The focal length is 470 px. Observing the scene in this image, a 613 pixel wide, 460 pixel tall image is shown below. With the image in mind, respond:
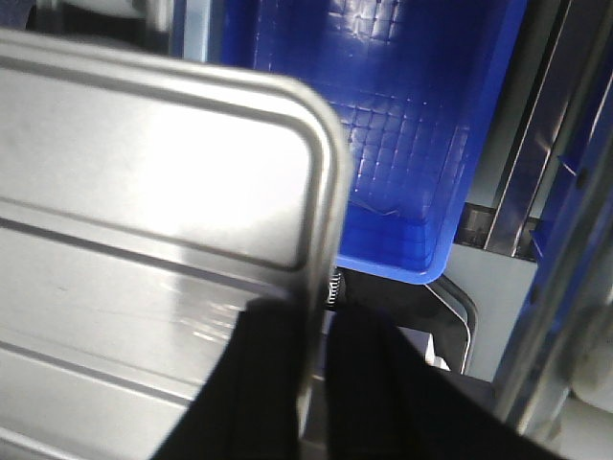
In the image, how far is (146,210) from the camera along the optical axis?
114mm

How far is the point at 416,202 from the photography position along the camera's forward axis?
655 mm

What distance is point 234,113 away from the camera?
10.2cm

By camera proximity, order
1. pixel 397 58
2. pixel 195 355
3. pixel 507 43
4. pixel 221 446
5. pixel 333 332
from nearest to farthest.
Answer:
pixel 221 446, pixel 333 332, pixel 195 355, pixel 507 43, pixel 397 58

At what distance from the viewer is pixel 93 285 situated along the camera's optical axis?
0.126 meters

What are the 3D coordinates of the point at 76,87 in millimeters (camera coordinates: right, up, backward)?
(-52, 28, -107)

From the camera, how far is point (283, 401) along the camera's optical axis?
78 millimetres

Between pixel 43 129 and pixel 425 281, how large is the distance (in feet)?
1.562

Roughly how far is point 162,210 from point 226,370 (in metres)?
0.045

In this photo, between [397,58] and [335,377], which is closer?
[335,377]

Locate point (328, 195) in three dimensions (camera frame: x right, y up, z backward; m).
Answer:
(0.005, 0.004, -0.103)

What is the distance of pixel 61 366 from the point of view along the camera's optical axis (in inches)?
5.54

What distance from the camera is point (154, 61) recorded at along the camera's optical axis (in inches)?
3.96

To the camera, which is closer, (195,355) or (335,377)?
(335,377)

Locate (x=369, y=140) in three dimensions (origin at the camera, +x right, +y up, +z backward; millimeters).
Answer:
(85, 99, -637)

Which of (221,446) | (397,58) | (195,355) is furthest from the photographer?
(397,58)

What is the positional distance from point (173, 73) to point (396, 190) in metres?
0.576

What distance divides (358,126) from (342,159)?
547 millimetres

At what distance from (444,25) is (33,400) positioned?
1.866ft

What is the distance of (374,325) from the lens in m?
0.100

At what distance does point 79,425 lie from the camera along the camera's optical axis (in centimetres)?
14.8

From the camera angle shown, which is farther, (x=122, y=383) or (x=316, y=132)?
(x=122, y=383)

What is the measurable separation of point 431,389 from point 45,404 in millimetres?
127
